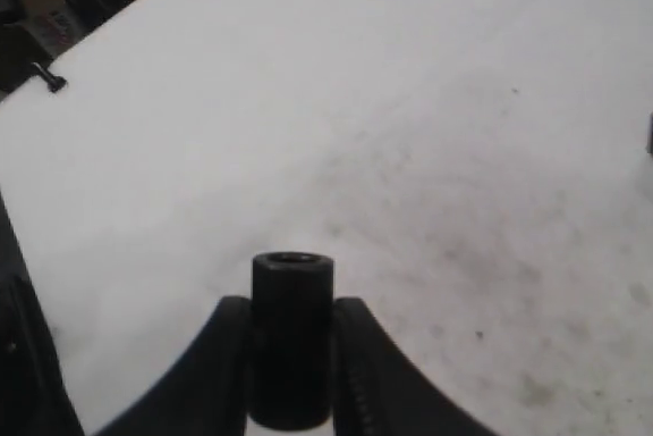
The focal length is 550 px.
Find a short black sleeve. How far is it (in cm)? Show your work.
Location: (291, 316)
Opposite edges: (292, 252), (292, 430)
Apparent span = 430 − 252 = 178 px
Physical span ≈ 3.4 cm
Distance from the camera = focal length × physical span / apparent span = 550 × 3.4 / 178 = 10.5 cm
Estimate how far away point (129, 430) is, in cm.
6.9
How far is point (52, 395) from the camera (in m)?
0.429
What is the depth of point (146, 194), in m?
0.520
